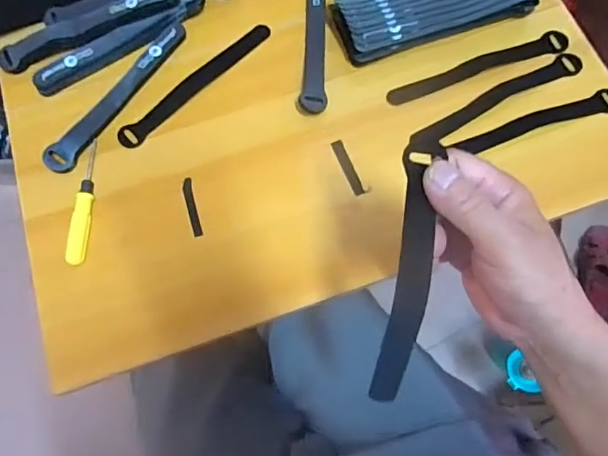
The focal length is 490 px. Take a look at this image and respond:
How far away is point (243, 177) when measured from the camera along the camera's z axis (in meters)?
0.48

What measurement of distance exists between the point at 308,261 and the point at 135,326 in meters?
0.17

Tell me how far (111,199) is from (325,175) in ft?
0.68

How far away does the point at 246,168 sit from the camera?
483 mm

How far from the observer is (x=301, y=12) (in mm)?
533

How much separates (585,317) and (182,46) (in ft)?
1.48

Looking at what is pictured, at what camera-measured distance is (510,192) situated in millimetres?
293

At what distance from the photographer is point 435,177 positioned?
27.9 centimetres

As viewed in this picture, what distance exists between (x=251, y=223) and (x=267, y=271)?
0.05 m

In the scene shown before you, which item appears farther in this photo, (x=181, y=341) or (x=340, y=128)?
(x=340, y=128)

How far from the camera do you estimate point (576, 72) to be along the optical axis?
0.50 meters

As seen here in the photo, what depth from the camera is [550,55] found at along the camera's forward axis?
507 mm

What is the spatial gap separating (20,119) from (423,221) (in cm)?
43.0

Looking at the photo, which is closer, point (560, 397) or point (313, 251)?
point (560, 397)

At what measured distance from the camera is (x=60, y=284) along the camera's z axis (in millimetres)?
442

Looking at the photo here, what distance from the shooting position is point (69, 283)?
442mm

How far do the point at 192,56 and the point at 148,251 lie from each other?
213 mm

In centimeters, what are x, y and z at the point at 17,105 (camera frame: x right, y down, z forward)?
(-29.6, -12.6, 50.6)

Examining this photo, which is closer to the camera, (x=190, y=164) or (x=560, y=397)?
(x=560, y=397)

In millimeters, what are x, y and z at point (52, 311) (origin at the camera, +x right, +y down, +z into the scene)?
(-222, 74, 433)

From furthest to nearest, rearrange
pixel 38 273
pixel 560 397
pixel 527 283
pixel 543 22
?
pixel 543 22 > pixel 38 273 > pixel 560 397 > pixel 527 283

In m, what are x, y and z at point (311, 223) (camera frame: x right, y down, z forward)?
(0.007, -0.004, 0.454)

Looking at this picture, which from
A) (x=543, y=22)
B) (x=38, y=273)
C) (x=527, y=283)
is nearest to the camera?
(x=527, y=283)
